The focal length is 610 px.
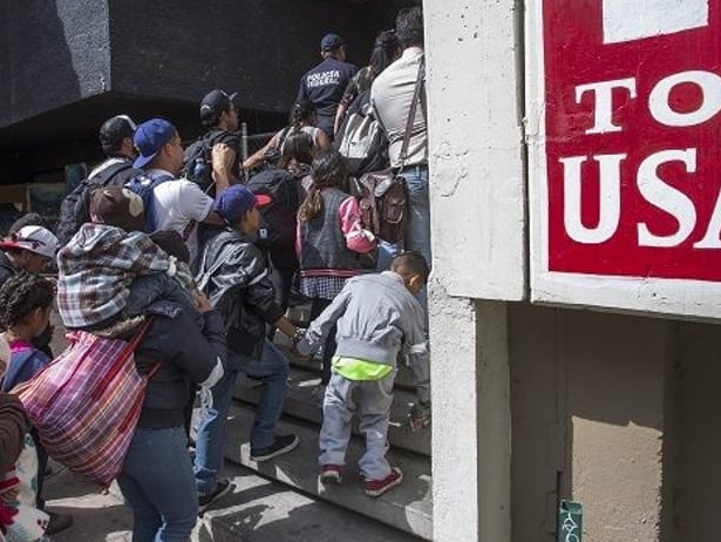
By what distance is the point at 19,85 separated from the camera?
6727 millimetres

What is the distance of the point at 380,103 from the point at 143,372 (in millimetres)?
2203

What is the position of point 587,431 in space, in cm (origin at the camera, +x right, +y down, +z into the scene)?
(79, 56, 221)

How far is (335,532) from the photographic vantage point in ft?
10.5

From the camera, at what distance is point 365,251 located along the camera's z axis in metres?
3.69

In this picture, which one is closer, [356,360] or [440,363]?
[440,363]

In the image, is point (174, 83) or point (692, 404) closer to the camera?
point (692, 404)

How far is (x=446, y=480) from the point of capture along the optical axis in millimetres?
2397

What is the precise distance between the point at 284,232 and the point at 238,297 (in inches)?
37.5

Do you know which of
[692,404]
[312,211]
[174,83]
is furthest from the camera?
[174,83]

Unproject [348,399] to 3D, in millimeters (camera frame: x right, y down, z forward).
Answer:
(-65, 664, 3219)

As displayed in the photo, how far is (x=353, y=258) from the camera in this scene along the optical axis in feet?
12.3

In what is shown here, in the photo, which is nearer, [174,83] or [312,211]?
[312,211]

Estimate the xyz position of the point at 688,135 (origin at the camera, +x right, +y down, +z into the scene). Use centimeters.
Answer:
(91, -38, 173)

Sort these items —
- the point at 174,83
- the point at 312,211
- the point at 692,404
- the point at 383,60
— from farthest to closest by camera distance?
1. the point at 174,83
2. the point at 383,60
3. the point at 312,211
4. the point at 692,404

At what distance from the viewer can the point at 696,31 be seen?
66.4 inches

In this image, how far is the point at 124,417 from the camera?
2.31 metres

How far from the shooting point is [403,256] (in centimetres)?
334

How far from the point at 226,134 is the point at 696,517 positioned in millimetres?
3471

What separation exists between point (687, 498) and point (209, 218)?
2.54 m

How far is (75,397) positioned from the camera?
89.1 inches

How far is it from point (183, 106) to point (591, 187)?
18.4 feet

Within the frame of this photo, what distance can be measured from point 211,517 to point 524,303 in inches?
84.0
